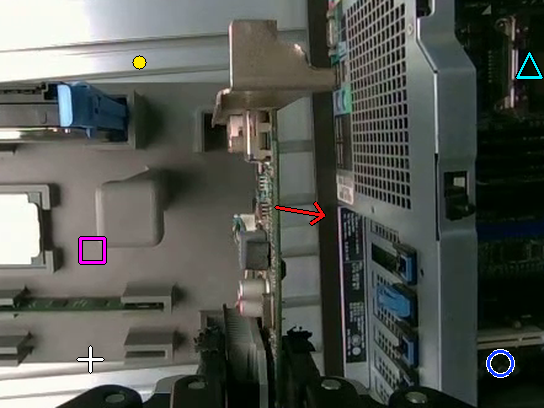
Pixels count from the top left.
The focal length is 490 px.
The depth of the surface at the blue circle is 38 cm.
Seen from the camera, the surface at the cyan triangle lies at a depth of 35 cm.
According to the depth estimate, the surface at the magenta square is 35 cm from the camera.
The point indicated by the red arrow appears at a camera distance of 35 cm.
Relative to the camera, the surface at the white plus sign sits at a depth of 36 cm.
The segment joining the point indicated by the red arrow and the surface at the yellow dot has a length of 17 cm.
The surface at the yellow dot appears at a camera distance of 34 cm.
